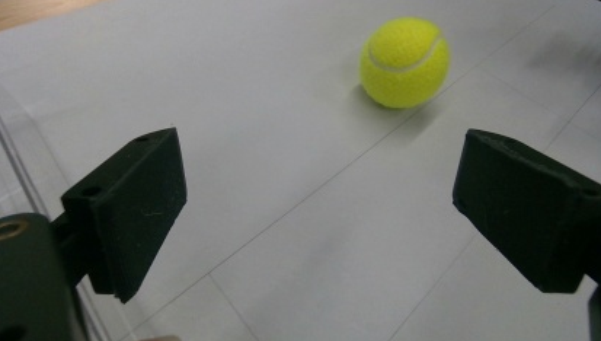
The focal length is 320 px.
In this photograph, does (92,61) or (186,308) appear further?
(92,61)

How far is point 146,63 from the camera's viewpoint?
26.8 centimetres

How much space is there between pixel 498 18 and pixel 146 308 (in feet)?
1.462

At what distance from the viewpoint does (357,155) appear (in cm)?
23.4

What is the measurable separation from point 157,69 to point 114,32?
0.227ft

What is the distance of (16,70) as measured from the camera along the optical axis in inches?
9.95

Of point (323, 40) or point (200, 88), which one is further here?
point (323, 40)

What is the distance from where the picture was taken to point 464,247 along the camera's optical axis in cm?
20.2

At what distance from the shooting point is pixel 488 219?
0.082m

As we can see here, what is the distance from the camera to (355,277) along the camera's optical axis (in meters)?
0.184

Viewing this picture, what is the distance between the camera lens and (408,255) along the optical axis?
195mm

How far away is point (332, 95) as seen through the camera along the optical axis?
267 millimetres

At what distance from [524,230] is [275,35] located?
0.933ft

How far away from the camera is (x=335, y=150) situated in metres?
0.235

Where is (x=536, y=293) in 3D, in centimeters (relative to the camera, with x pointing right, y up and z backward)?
(14.3, -7.4, -18.9)

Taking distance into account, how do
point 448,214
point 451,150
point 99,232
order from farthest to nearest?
point 451,150, point 448,214, point 99,232

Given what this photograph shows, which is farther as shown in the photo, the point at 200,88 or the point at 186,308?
the point at 200,88

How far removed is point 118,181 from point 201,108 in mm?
188

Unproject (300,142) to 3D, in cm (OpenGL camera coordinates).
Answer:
(0.0, 2.1, -23.7)

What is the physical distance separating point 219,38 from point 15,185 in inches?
7.68

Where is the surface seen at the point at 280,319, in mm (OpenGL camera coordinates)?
(-11, -80, -168)

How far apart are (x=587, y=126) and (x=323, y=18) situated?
0.262 metres

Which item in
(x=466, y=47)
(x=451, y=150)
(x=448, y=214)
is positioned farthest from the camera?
(x=466, y=47)
